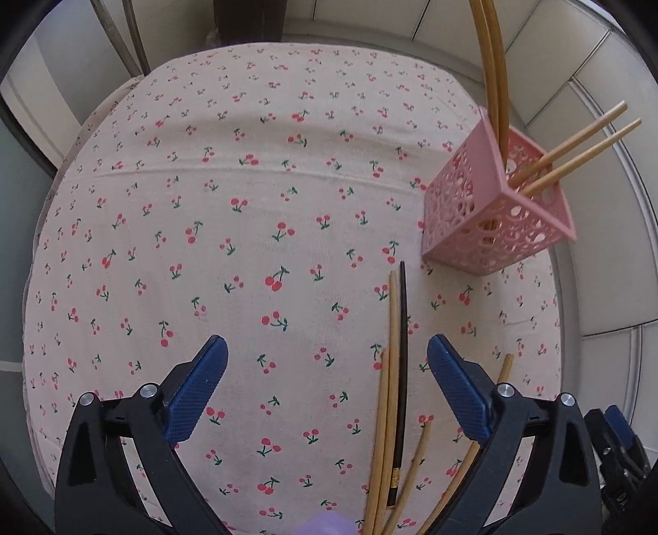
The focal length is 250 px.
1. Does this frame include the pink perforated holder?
Yes
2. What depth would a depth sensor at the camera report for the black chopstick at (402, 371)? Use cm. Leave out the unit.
16
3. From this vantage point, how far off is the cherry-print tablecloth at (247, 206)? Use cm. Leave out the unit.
18
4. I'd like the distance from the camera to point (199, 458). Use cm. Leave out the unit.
13
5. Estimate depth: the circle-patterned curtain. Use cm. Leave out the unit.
No circle-patterned curtain visible
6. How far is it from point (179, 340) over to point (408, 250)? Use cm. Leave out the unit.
18
